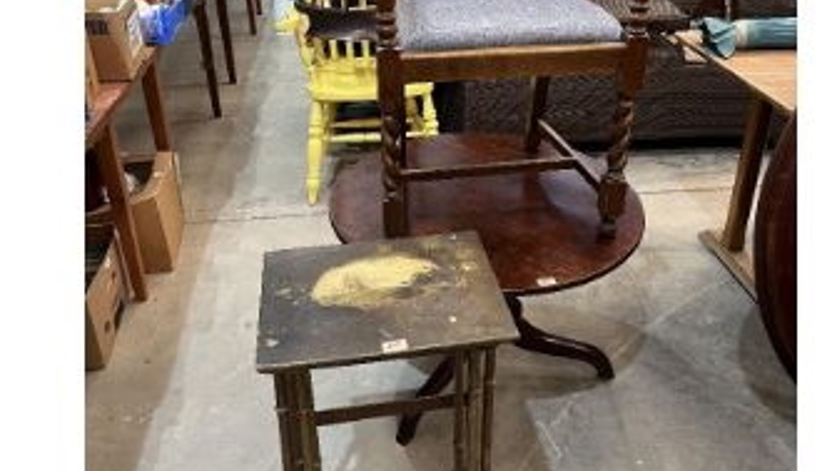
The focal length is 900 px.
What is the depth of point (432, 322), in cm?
158.4
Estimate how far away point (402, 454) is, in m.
2.183
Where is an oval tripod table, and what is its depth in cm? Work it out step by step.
Pixel: (506, 228)
Edge pixels: (342, 170), (606, 272)
Size in the image = sqrt((606 - 342)**2 + (272 - 170)**2) = 283 px
True size ~ 68.9 cm
Depth = focal length * true size / size in the image = 900 * 68.9 / 283 = 219.1 cm
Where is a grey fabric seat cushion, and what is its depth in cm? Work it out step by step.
Pixel: (499, 16)
Edge pixels: (397, 13), (619, 23)
Size in the image = sqrt((619 - 397)**2 + (23 - 13)**2) = 222 px
True size ~ 49.0 cm
Depth = focal length * true size / size in the image = 900 * 49.0 / 222 = 198.6 cm
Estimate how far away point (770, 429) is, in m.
2.242
